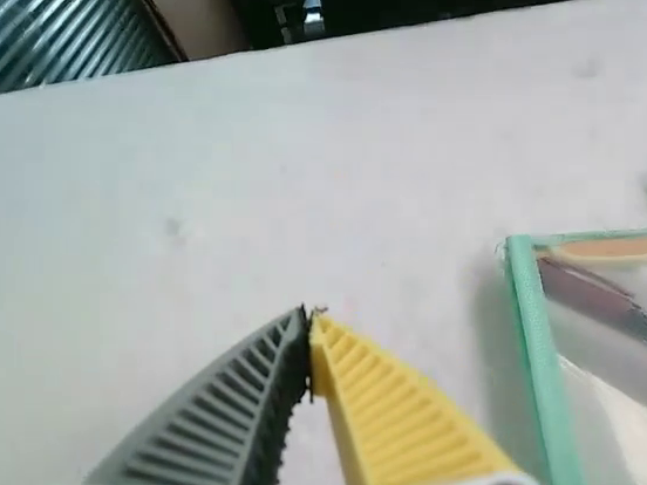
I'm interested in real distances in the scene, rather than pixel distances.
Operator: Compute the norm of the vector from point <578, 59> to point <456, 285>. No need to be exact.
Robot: roughly 204 mm
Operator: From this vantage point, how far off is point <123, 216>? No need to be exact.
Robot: roughly 334 mm
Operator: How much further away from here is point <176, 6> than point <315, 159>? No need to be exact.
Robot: roughly 696 mm
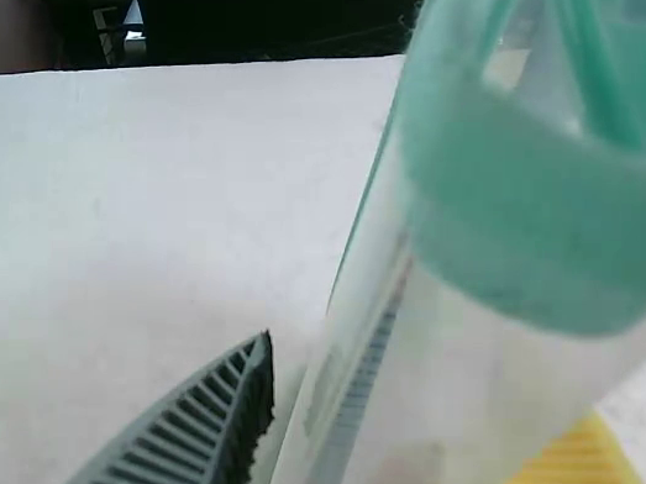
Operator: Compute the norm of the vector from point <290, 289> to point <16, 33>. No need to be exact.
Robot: roughly 1068 mm
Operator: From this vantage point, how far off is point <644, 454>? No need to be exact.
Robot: roughly 242 mm
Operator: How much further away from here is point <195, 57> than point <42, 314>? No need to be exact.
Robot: roughly 419 mm
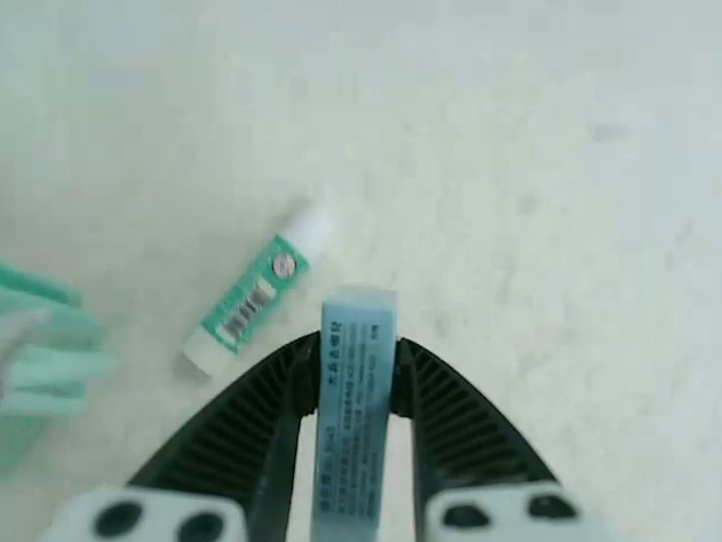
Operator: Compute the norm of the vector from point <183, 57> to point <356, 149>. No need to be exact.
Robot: roughly 96 mm
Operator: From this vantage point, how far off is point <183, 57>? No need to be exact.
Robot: roughly 252 mm
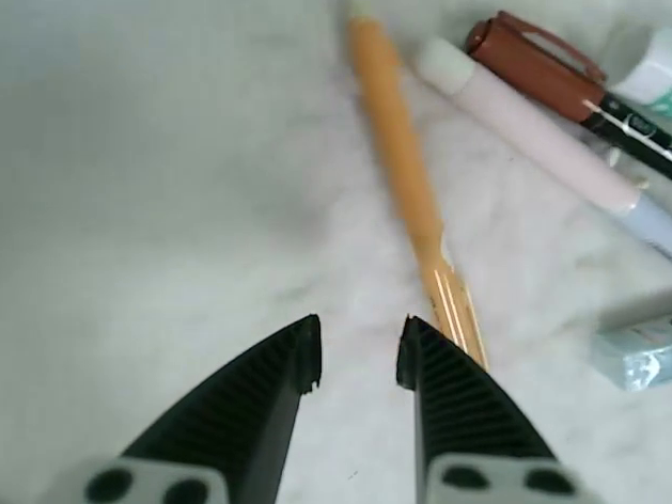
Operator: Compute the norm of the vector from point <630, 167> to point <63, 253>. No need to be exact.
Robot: roughly 182 mm
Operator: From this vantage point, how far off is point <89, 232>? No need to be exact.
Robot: roughly 146 mm
